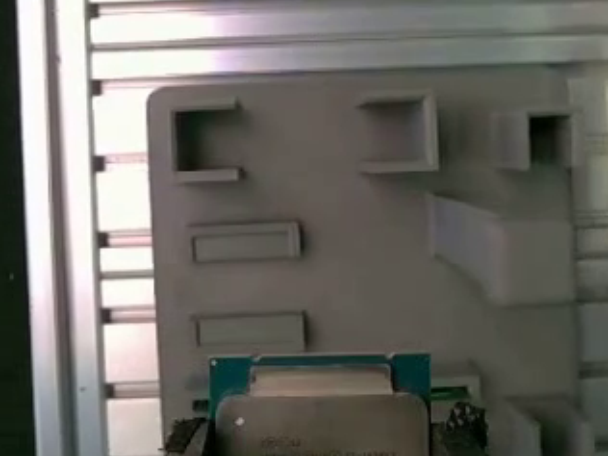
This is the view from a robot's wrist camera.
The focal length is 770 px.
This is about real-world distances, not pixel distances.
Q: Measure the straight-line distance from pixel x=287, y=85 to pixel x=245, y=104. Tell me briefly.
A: Straight line: 2.4 centimeters.
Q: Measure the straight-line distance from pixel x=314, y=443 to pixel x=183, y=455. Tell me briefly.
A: Straight line: 2.8 centimeters.
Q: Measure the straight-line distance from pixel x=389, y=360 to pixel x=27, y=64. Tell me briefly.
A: Straight line: 28.8 centimeters.
